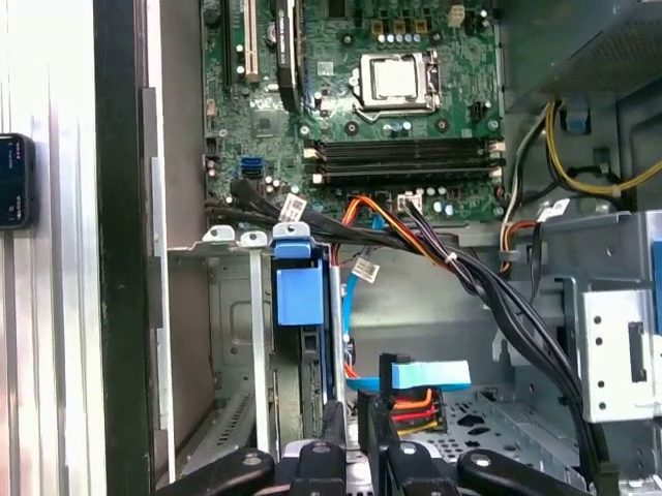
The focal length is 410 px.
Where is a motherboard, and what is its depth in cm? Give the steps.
Location: (338, 100)
Edge pixels: (205, 112), (500, 112)
Apparent size = 500 − 205 = 295 px
Actual size ≈ 24.3 cm
Depth = focal length × actual size / apparent size = 410 × 24.3 / 295 = 33.8 cm
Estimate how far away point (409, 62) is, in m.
0.34
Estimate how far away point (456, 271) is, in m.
0.28
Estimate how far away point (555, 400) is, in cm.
28.1
